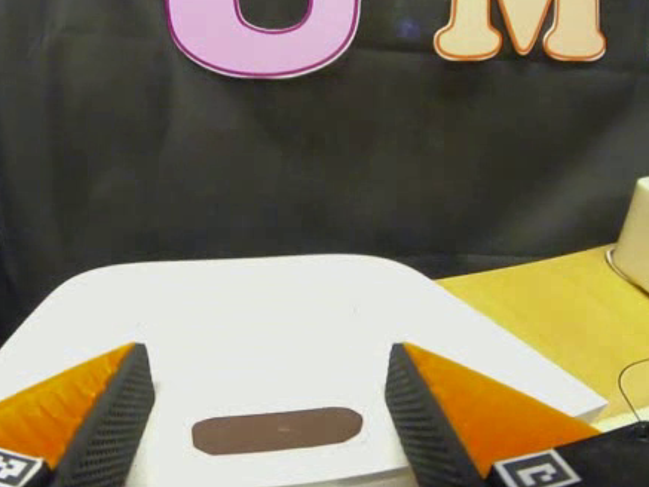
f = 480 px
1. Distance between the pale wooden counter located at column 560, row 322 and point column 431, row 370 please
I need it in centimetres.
48.5 centimetres
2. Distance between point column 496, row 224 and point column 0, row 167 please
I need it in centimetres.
71.1 centimetres
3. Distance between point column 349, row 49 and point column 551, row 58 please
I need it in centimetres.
31.1 centimetres
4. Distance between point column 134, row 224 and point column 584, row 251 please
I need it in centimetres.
68.2 centimetres
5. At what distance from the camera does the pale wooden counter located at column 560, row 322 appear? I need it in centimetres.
53.8 centimetres
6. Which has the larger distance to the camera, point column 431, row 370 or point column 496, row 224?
Point column 496, row 224
